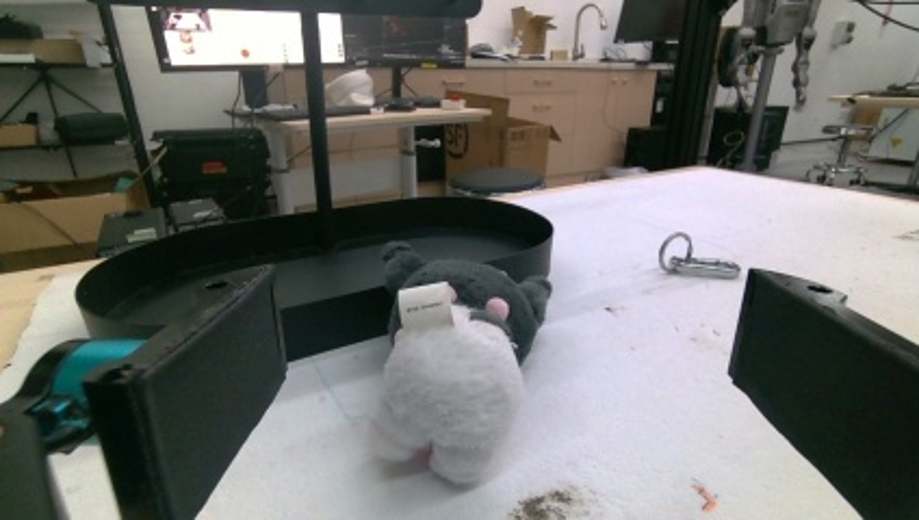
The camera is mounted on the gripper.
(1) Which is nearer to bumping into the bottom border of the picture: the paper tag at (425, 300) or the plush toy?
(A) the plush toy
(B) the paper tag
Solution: (A) the plush toy
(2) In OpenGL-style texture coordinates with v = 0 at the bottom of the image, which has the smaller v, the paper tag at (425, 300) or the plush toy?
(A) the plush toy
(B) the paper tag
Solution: (A) the plush toy
